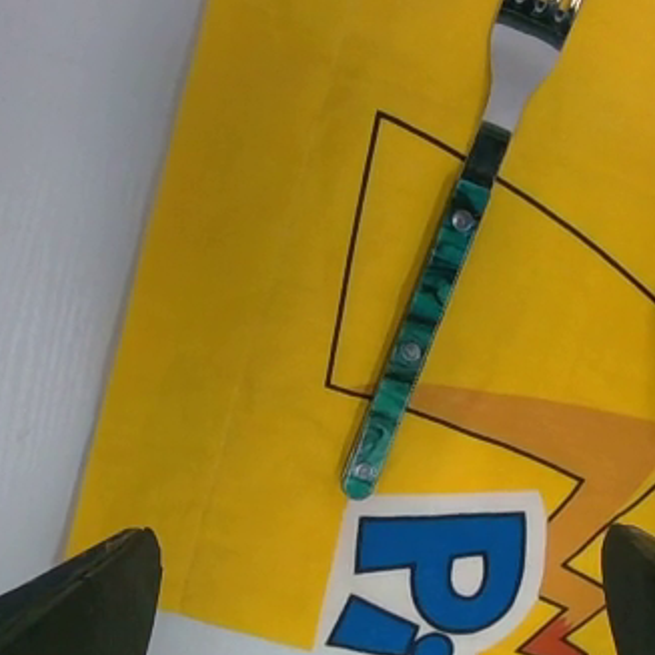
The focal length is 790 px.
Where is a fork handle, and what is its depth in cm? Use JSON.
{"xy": [413, 343], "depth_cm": 26.7}
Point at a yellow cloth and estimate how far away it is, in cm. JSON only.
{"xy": [337, 83], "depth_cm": 24.6}
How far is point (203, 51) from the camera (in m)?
0.240
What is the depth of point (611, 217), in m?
0.267
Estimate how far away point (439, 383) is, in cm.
27.9
